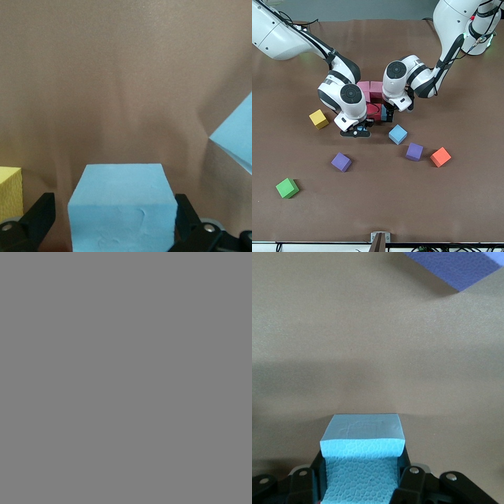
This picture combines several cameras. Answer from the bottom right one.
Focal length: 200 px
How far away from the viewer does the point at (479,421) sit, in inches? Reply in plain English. Along the camera's viewing axis, the point at (479,421) is 7.6 in out.
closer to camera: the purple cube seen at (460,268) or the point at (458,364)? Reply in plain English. The purple cube seen at (460,268) and the point at (458,364) differ in depth, and the closer of them is the purple cube seen at (460,268).
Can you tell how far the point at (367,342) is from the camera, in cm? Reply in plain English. From the lens, the point at (367,342) is about 18.0 cm away.
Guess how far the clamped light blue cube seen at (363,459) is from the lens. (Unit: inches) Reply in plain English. Measured from the camera, the clamped light blue cube seen at (363,459) is 5.1 in away.
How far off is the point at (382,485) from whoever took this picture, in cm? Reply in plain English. From the viewpoint of this photo, the point at (382,485) is 12.7 cm away.
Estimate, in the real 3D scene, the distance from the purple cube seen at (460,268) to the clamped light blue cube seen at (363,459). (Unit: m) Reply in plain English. The estimated distance from the clamped light blue cube seen at (363,459) to the purple cube seen at (460,268) is 0.146 m.
